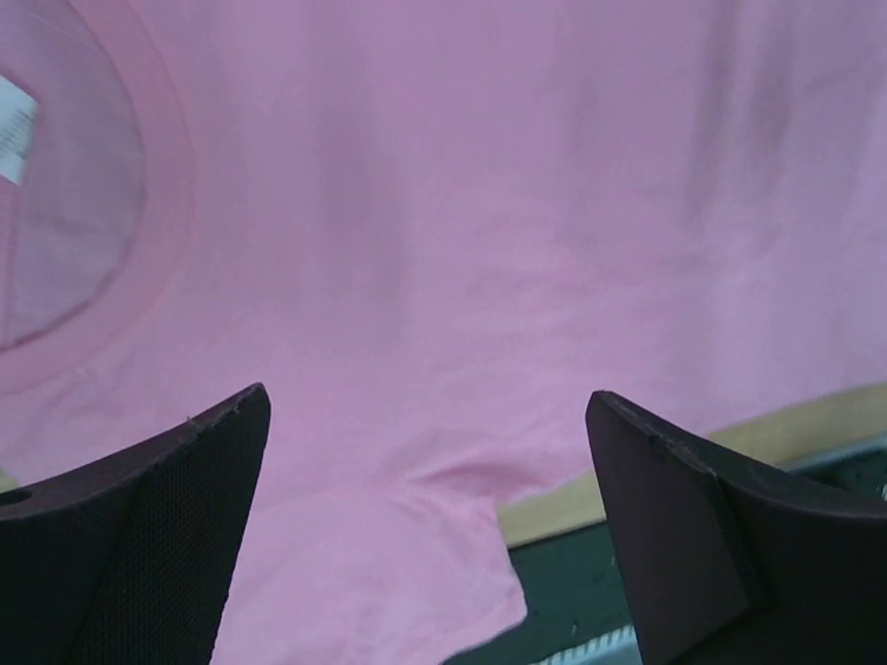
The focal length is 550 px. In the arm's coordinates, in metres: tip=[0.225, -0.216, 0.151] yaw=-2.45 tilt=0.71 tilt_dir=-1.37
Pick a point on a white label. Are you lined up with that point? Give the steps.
White label: pixel (11, 129)
Where the gripper would land if lowered straight down: (331, 303)
Offset right in the picture ≈ -0.120 m
Offset up in the picture ≈ 0.077 m
Picture right, in the arm's axes = (cos(yaw), sin(yaw)) = (cos(-2.45), sin(-2.45)) = (-0.770, -0.638)
Picture up, in the arm's axes = (-sin(yaw), cos(yaw)) = (0.638, -0.770)
Move = offset right × picture right + offset up × picture up = -0.120 × (-0.770, -0.638) + 0.077 × (0.638, -0.770) = (0.142, 0.017) m
New position = tip + move = (0.225, -0.216) + (0.142, 0.017) = (0.367, -0.199) m
Distance to move = √(0.142² + 0.017²) = 0.143 m
Lined up (within 0.02 m)? 0.143 ≥ 0.02, so no
